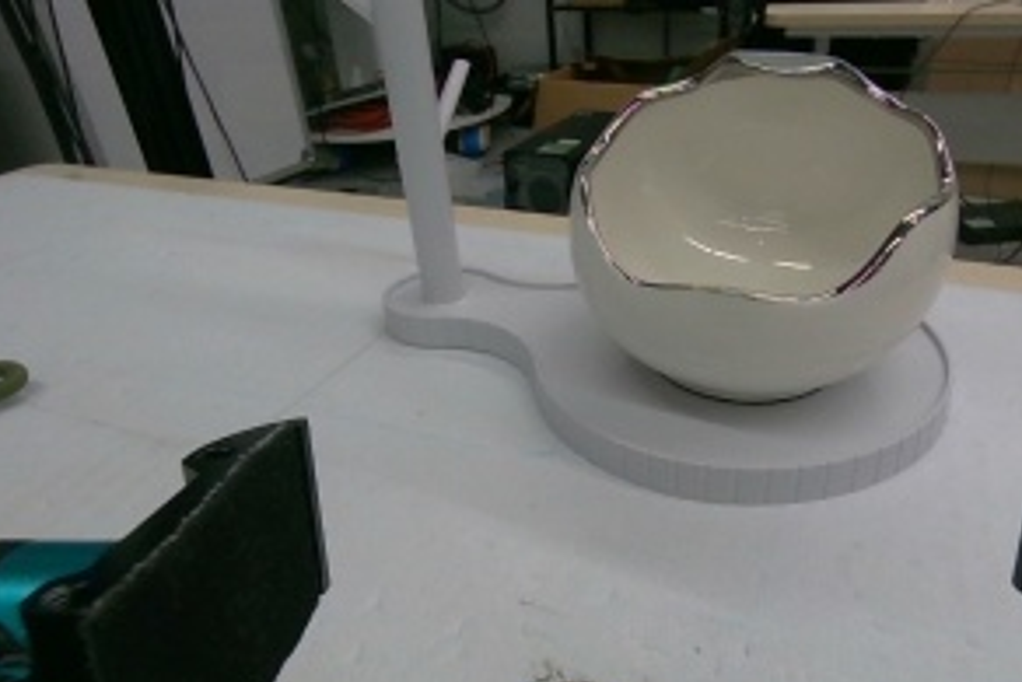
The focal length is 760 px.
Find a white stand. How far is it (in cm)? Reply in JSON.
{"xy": [813, 445], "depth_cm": 26.0}
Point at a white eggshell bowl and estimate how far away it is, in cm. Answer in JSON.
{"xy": [764, 204], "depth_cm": 32.1}
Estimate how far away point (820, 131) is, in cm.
28.8
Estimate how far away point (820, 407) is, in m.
0.279
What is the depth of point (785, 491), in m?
0.254
